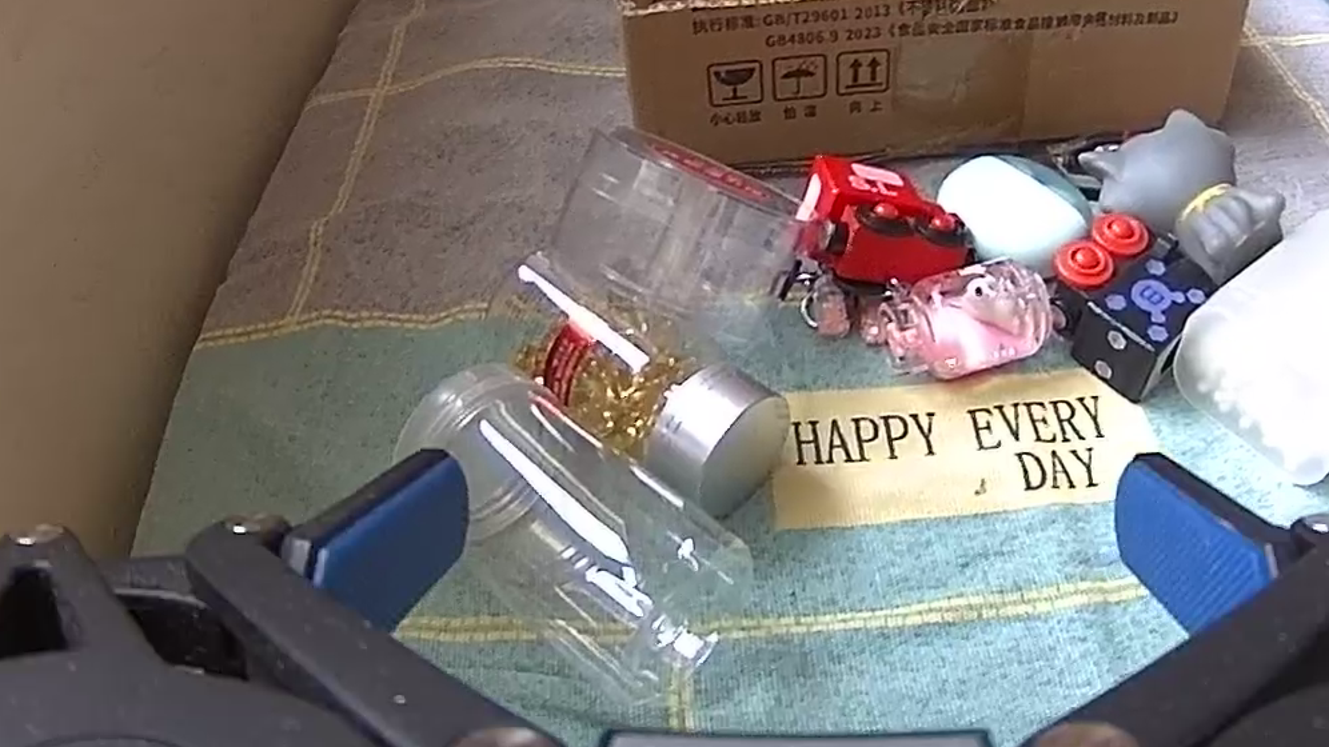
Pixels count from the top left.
Keeping the silver lid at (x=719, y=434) where it is, which way must the pink bottle be moved to reach it, right or left?
1: right
2: left
2
To get the silver lid onto the pink bottle, is the required image direction down or up?
1: up
2: down
1
Would a 0.062 meters gap between the fingers be wide enough for the pink bottle?
1: No
2: Yes
2
